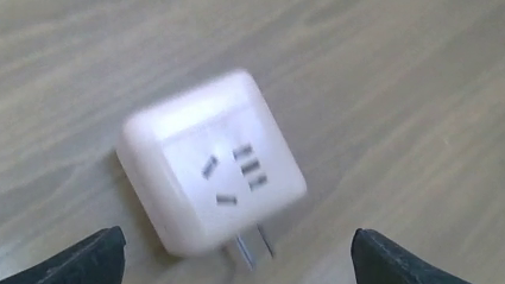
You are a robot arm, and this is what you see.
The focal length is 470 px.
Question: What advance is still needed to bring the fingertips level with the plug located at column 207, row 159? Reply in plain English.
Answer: Something like 34 millimeters.

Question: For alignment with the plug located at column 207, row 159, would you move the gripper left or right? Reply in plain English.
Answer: Looks like left.

